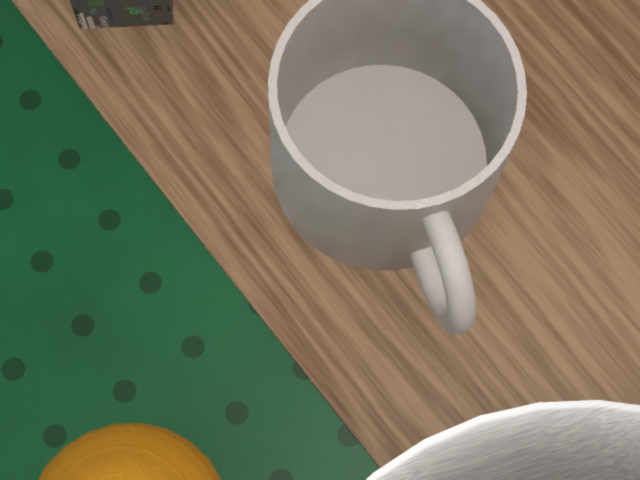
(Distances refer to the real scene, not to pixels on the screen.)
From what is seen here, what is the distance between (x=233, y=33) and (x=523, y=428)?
194mm

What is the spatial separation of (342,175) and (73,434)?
14.0 cm

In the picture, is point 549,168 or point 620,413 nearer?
point 620,413

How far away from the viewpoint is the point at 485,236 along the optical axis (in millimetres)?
495

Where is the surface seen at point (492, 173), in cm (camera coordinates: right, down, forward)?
(5.7, -2.2, 42.3)

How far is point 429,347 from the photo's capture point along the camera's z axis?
1.583ft

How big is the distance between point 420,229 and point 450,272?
2.6cm

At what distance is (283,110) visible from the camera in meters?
0.481

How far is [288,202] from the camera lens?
0.475 meters

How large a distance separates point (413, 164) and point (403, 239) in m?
0.056

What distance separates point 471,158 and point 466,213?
55mm

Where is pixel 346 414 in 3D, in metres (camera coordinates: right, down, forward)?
(0.010, 0.064, 0.475)

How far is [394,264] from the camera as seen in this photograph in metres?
0.483

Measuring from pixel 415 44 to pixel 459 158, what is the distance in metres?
0.048

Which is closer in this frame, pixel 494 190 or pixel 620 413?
pixel 620 413

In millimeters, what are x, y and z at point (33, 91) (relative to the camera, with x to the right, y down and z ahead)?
(-114, -59, 511)

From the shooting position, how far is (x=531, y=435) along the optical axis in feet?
1.494

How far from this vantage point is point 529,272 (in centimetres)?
49.2

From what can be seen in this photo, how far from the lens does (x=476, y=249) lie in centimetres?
49.4

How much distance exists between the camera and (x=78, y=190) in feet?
1.640

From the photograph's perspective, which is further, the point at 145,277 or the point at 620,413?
the point at 145,277
